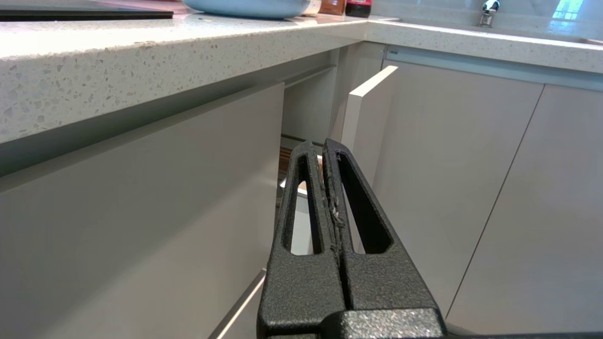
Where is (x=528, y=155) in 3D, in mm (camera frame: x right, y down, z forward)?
(474, -30, 726)

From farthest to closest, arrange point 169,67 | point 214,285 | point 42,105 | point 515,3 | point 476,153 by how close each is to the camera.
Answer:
point 515,3, point 476,153, point 214,285, point 169,67, point 42,105

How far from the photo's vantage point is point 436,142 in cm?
78.7

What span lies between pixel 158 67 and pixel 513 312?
39.28 inches

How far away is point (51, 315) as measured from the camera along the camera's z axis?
23.3 cm

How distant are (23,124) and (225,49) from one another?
0.562ft

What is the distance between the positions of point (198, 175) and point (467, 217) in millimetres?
696

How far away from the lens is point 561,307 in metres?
0.815

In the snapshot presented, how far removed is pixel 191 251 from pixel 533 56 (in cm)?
68.7

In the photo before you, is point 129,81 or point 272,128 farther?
point 272,128

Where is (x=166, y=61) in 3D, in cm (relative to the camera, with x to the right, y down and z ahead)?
(-9.3, -7.5, 23.4)

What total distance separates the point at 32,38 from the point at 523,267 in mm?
974

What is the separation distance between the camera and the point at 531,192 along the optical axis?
2.458 feet

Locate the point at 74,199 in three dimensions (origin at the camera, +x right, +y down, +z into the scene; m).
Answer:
(-0.158, 0.021, 0.229)

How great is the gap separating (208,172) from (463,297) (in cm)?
82.3

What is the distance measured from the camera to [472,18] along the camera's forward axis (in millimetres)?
1144

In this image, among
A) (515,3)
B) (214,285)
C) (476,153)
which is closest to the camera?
(214,285)

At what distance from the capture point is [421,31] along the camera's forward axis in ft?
2.298

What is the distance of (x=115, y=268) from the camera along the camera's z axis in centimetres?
27.8

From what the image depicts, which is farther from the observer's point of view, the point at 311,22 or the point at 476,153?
the point at 476,153

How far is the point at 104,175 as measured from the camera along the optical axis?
0.247 meters

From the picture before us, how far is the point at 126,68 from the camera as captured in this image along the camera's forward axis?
20.4 centimetres

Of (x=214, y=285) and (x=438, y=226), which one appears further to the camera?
(x=438, y=226)
